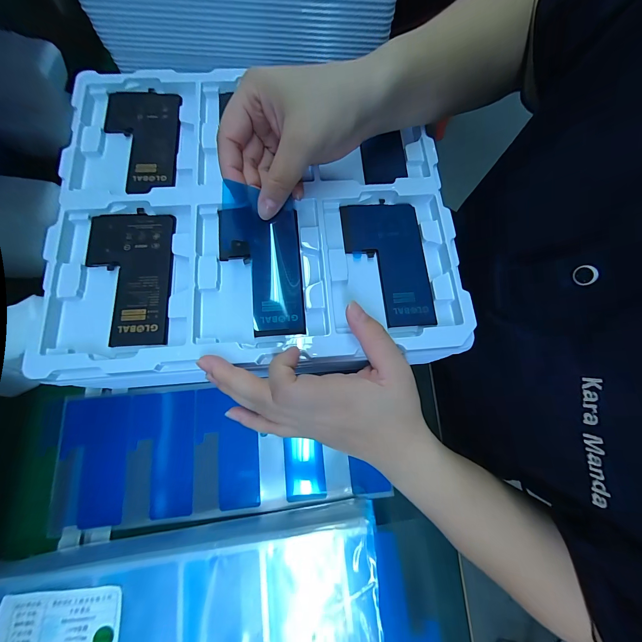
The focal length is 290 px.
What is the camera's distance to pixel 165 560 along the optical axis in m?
0.21

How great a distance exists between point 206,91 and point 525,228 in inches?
11.97

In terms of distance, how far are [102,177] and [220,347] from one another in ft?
0.61

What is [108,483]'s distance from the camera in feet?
0.84

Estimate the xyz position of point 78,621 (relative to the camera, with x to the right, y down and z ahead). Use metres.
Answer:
(-0.165, 0.205, 0.199)

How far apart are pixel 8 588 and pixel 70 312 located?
196mm

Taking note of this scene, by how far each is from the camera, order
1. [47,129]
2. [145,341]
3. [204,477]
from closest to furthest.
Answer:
[145,341]
[204,477]
[47,129]

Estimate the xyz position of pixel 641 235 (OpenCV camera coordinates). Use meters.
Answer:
(0.160, -0.043, 0.146)

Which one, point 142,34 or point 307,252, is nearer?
point 307,252

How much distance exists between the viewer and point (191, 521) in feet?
0.82

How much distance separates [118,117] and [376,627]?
0.47m

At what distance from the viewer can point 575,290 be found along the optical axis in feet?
0.57

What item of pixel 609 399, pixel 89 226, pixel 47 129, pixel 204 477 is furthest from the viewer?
pixel 47 129

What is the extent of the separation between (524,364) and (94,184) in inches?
14.44

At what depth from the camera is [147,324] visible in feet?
0.71

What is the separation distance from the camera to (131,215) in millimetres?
241

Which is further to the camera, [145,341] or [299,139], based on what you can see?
[145,341]

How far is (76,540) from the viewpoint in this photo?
24.3 centimetres

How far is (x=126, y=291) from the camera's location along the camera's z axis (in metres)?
0.22

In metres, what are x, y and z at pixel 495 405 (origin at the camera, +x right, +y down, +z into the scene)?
(0.137, 0.067, 0.229)

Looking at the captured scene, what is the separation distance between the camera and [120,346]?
0.705 feet

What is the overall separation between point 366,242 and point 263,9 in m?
0.28
